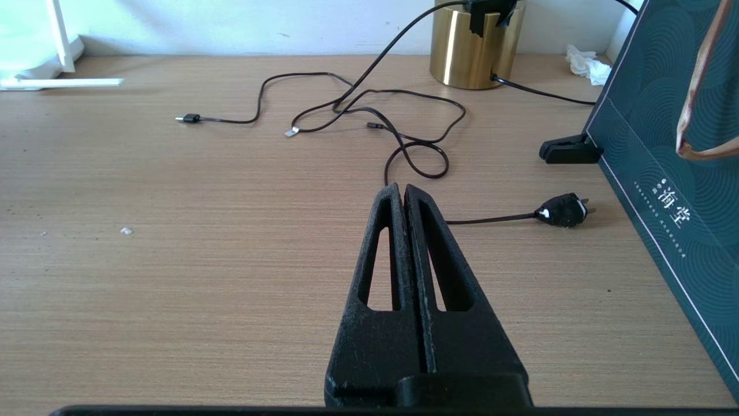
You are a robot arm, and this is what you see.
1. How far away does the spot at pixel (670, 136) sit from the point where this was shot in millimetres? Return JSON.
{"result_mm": 317}
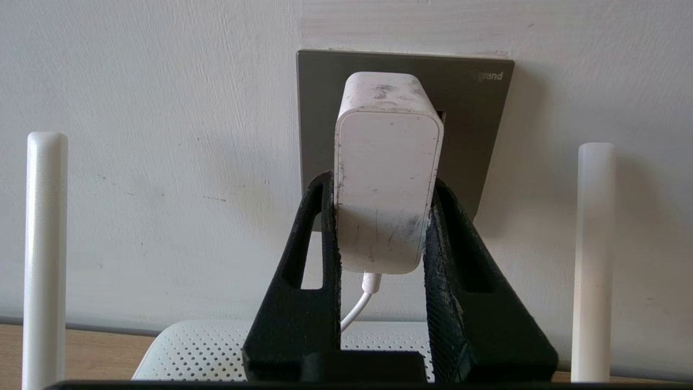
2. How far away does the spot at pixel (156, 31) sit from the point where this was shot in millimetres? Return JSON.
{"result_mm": 163}
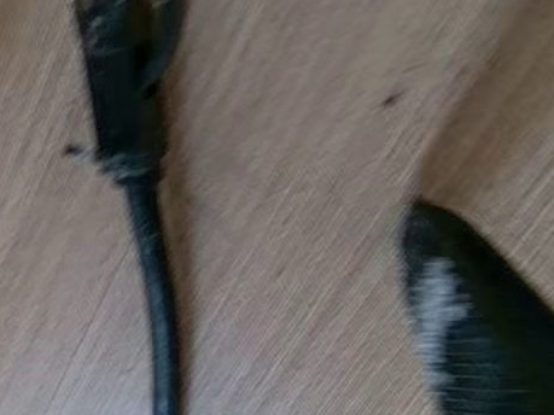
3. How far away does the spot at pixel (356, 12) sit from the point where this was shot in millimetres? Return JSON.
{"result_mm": 119}
